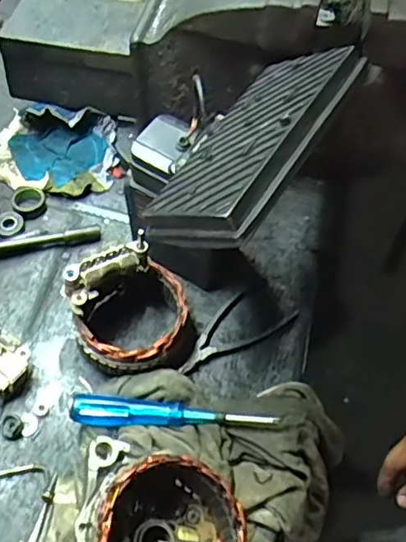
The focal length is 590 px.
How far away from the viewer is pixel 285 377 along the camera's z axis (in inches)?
24.69

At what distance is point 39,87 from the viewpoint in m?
0.749

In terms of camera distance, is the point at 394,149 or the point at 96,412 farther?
the point at 394,149

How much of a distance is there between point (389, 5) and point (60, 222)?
43.1 cm

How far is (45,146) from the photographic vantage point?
788 mm

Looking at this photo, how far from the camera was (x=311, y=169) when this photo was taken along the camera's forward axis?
0.770 metres

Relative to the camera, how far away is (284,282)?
0.690 meters

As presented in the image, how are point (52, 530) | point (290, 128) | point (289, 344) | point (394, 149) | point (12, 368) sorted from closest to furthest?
point (290, 128), point (52, 530), point (12, 368), point (289, 344), point (394, 149)

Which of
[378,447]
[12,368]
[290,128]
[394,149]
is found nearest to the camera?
[290,128]

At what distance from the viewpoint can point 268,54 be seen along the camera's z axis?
1.898 ft

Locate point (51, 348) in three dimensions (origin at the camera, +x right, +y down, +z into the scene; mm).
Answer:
(-166, 83, 635)

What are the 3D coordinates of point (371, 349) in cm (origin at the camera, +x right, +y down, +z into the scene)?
(42.9, 19.8, 157.5)

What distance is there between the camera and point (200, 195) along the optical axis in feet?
1.439

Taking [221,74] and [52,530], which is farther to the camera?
[221,74]

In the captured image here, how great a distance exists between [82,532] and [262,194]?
29.0 cm

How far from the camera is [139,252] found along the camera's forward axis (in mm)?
585

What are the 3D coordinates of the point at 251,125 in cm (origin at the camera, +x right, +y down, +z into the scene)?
(3.8, -11.8, 48.0)

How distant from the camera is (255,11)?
537mm

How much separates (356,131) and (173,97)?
0.209 metres

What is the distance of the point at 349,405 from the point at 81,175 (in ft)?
3.460

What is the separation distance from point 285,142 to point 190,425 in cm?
27.6

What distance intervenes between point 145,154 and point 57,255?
20.8 centimetres

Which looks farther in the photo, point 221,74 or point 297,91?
point 221,74
